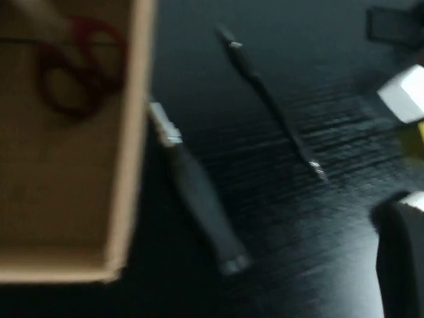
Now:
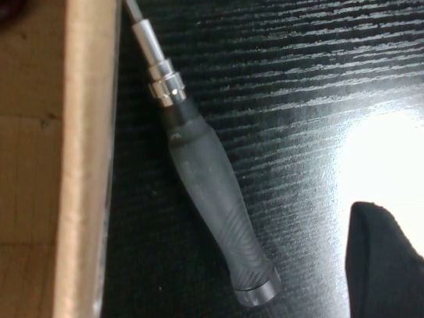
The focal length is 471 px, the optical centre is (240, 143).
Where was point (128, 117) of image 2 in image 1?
[147, 157]
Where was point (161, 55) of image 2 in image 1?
[164, 119]
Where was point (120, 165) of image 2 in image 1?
[142, 187]
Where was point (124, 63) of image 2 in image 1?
[144, 126]
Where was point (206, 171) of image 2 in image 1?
[194, 181]
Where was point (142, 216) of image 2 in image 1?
[157, 220]
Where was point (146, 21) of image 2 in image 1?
[155, 101]
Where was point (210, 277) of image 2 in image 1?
[204, 263]
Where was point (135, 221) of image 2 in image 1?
[153, 223]
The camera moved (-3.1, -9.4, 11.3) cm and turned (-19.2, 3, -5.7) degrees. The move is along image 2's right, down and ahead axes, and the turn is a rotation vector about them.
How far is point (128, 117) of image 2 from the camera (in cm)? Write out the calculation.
Same point in image 1: (147, 157)
Lens distortion: small
With the camera's turn undone = (147, 157) rotated by (19.2, -3, 5.7) degrees = (123, -18)
Shift in y = -18 - 117 = -135 px
Pixels from centre = -18 - 143 = -161 px
Depth = (focal length * move down - pixels from centre * move ahead) / shift = (471 * (-9.4) - (-161) * 11.3) / (-135) = (-4427.4 - (-1819.3)) / (-135) = -2608.1 / (-135) = 19.3 cm
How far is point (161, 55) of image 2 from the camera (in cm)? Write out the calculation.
Same point in image 1: (164, 119)
Lens distortion: small
With the camera's turn undone = (164, 119) rotated by (19.2, -3, 5.7) degrees = (142, -59)
Shift in y = -59 - 55 = -114 px
Pixels from centre = -59 - 143 = -202 px
Depth = (focal length * move down - pixels from centre * move ahead) / shift = (471 * (-9.4) - (-202) * 11.3) / (-114) = (-4427.4 - (-2282.6)) / (-114) = -2144.8 / (-114) = 18.8 cm
